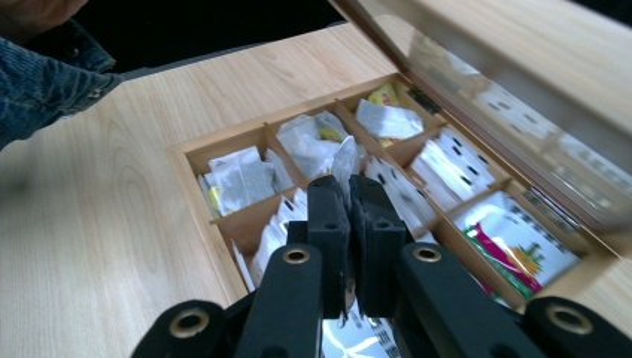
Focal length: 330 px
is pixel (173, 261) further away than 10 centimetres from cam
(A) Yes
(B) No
(A)
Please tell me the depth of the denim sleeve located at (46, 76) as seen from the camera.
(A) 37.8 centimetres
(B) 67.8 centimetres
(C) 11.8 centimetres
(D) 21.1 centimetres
(D)
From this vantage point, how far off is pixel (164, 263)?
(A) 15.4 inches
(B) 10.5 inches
(B)
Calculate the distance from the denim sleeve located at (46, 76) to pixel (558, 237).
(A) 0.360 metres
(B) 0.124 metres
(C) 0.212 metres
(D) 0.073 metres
(A)
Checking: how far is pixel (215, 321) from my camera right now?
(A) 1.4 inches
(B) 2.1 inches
(B)
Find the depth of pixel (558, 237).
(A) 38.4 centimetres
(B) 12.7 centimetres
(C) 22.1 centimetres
(C)
